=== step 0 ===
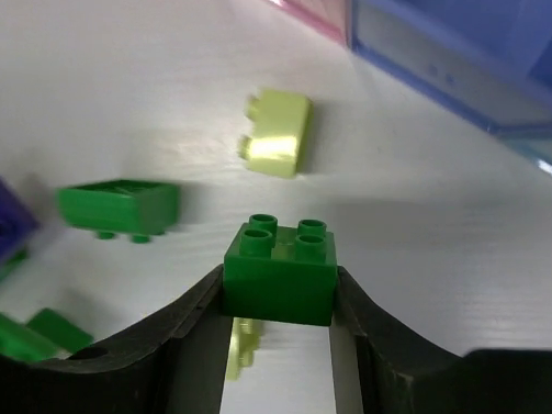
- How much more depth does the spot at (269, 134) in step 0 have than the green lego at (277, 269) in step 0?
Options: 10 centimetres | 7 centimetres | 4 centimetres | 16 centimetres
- 4 centimetres
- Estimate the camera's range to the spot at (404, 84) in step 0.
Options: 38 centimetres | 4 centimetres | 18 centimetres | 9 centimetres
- 18 centimetres
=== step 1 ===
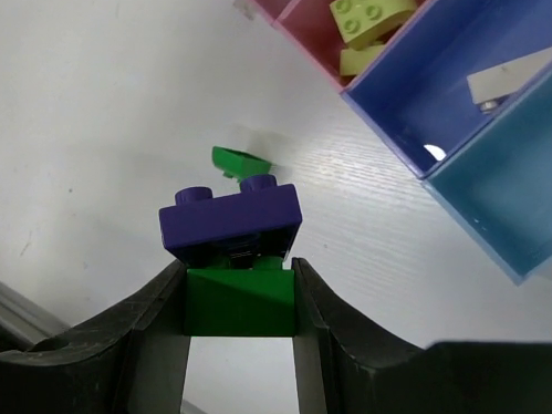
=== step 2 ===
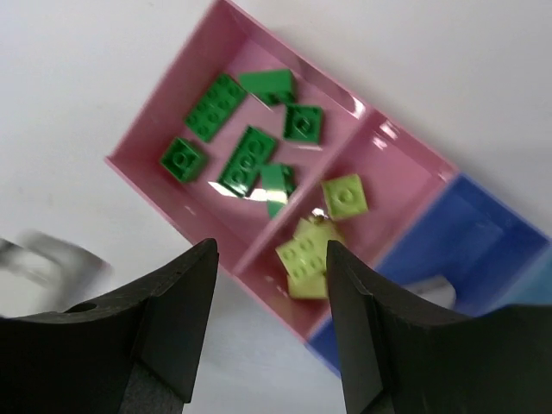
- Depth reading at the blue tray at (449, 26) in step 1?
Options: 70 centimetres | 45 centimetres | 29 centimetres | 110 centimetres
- 29 centimetres
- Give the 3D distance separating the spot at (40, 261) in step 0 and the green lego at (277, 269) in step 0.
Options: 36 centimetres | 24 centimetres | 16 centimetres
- 16 centimetres
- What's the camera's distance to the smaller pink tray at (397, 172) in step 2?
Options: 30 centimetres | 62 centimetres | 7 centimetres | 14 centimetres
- 30 centimetres
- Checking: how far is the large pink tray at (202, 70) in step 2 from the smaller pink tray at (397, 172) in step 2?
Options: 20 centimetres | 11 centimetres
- 20 centimetres
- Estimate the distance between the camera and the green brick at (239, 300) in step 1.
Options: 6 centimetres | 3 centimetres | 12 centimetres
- 12 centimetres
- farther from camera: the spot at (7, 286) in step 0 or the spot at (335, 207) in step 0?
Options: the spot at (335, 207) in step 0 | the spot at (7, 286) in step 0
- the spot at (7, 286) in step 0
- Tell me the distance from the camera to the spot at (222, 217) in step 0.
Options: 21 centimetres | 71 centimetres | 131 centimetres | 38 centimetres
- 21 centimetres
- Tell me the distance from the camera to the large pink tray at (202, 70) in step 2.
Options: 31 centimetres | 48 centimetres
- 31 centimetres
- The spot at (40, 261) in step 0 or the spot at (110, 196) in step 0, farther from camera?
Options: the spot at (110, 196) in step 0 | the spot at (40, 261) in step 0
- the spot at (40, 261) in step 0
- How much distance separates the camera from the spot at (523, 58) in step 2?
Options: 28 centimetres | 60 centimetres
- 28 centimetres
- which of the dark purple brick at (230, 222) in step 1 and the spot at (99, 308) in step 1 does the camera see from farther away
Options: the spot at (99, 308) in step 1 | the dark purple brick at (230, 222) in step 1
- the spot at (99, 308) in step 1
